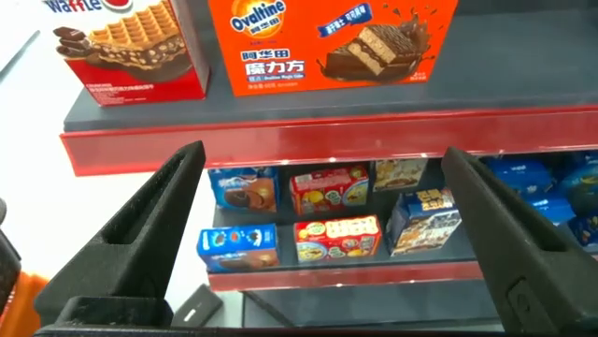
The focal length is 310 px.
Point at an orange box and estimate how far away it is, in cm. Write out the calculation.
Pixel: (333, 42)
Edges: (220, 48), (440, 48)
Span in the image = 440 − 220 = 220 px
Physical span ≈ 16.3 cm
Distance = focal length × physical span ÷ span in the image = 310 × 16.3 ÷ 220 = 23.0 cm
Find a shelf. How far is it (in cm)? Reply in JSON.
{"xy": [523, 89], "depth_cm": 24.9}
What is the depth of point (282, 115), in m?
0.24
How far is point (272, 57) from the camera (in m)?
0.22
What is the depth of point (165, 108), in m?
0.24
